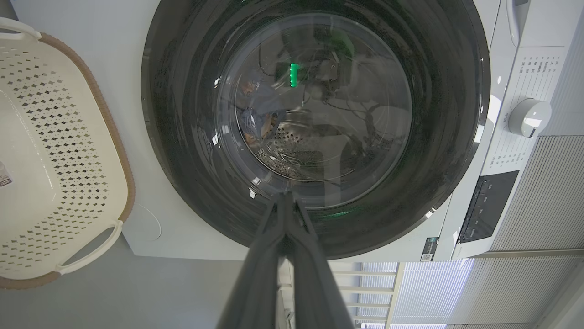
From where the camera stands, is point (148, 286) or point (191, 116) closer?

point (191, 116)

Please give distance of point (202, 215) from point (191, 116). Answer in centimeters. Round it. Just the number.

17

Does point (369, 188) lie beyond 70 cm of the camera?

No.

